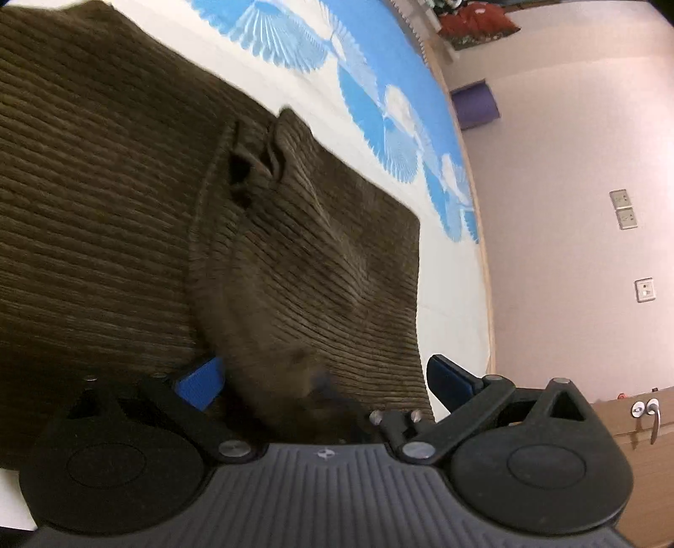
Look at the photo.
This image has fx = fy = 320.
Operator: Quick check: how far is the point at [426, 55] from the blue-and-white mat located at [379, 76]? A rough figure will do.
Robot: 90 cm
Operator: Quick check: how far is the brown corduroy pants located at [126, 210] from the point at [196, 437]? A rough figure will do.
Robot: 11 cm
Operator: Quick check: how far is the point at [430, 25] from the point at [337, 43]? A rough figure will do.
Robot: 114 cm
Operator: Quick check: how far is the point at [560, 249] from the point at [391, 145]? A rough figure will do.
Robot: 98 cm
